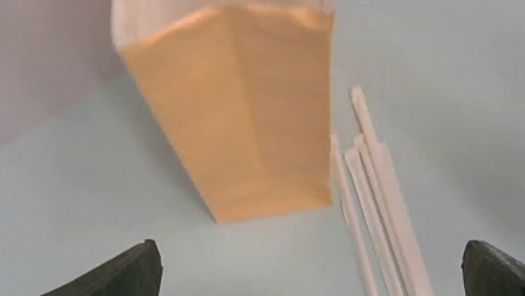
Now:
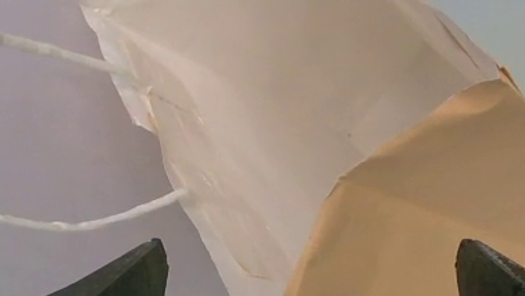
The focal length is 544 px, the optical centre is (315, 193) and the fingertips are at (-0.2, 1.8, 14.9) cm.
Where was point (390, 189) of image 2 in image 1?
[235, 36]
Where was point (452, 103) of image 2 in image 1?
[301, 10]
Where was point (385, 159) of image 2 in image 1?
[249, 14]
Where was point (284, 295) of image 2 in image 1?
[145, 38]
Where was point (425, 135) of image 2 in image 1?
[277, 18]
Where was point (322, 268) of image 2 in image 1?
[177, 42]
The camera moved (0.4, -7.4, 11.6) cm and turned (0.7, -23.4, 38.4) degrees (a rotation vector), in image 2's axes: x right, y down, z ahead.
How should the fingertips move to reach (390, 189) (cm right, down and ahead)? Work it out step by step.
Same point in image 1: (235, 36)
Lens distortion: small
With the camera's turn undone = (235, 36) rotated by (-0.7, 23.4, -38.4) degrees = (365, 55)
Disparity in y = 55 - 189 = -134 px
Pixels from centre = 55 - 193 = -138 px
Depth = (focal length * move down - pixels from centre * move ahead) / disparity = (544 * (-7.4) - (-138) * 11.6) / (-134) = (-4025.6 - (-1600.8)) / (-134) = -2424.8 / (-134) = 18.1 cm
Right of the camera = (x - centre x) * depth / focal length = (390 - 315) * 18.1 / 544 = 2.5 cm
Down from the camera = (y - centre y) * depth / focal length = (189 - 193) * 18.1 / 544 = -0.1 cm
From the fingertips = (right, down, depth) - fingertips = (2.5, -0.1, 18.1) - (-0.2, 1.8, 14.9) = (2.7, -1.9, 3.2) cm
Between the fingers? no
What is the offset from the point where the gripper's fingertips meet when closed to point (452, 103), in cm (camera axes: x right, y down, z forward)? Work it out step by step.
Same point in image 1: (301, 10)
Lens distortion: small
With the camera's turn undone = (301, 10) rotated by (-0.7, 23.4, -38.4) degrees = (399, -12)
Disparity in y = -12 - 103 = -115 px
Pixels from centre = -12 - 193 = -205 px
Depth = (focal length * move down - pixels from centre * move ahead) / disparity = (544 * (-7.4) - (-205) * 11.6) / (-115) = (-4025.6 - (-2378)) / (-115) = -1647.6 / (-115) = 14.3 cm
Right of the camera = (x - centre x) * depth / focal length = (452 - 315) * 14.3 / 544 = 3.6 cm
Down from the camera = (y - centre y) * depth / focal length = (103 - 193) * 14.3 / 544 = -2.4 cm
From the fingertips = (right, down, depth) - fingertips = (3.6, -2.4, 14.3) - (-0.2, 1.8, 14.9) = (3.8, -4.2, -0.6) cm
Between the fingers? no
